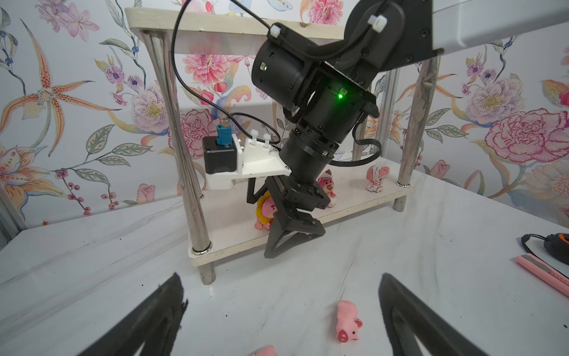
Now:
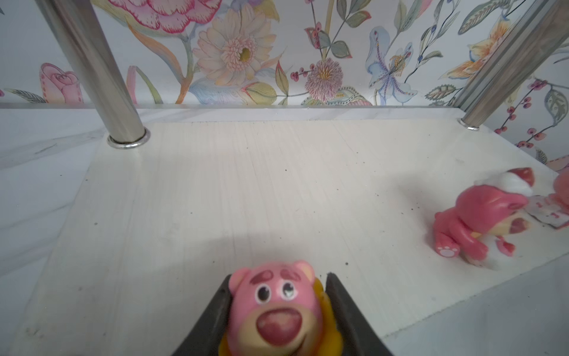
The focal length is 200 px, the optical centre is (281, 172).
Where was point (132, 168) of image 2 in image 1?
[201, 205]
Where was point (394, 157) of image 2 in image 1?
hidden
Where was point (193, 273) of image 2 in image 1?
[230, 223]
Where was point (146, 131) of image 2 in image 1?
[202, 194]
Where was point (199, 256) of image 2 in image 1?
[231, 220]
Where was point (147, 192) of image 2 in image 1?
[209, 210]
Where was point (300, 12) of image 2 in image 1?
[260, 132]
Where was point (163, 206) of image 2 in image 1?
[216, 212]
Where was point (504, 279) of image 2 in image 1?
[342, 209]
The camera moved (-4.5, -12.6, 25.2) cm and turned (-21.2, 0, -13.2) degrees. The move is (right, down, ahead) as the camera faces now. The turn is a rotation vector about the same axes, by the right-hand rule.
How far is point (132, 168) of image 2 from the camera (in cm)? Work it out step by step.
Match in image 1: (201, 205)
Lens distortion: small
Without the rotation = (201, 205) rotated by (21.2, 0, 13.2) degrees = (202, 111)
Disparity in x = 202 - 132 = 70 px
Pixels from centre = 202 - 281 = -79 px
Depth = (focal length * move right - pixels from centre * move ahead) / disparity = (200 * (-4.5) - (-79) * 25.2) / 70 = (-900 - (-1990.8)) / 70 = 1090.8 / 70 = 15.6 cm
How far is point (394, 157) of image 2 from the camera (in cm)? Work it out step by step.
Match in image 1: hidden, so can't triangulate
Estimated depth: about 22.4 cm
